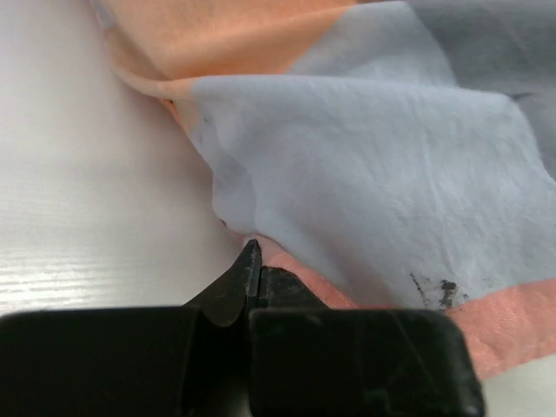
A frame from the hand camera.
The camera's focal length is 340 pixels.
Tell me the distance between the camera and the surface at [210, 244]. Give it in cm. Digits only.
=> 23.1
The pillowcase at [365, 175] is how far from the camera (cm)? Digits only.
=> 12.2
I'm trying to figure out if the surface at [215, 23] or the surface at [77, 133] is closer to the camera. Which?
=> surface at [215, 23]
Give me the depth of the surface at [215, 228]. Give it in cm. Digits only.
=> 23.6
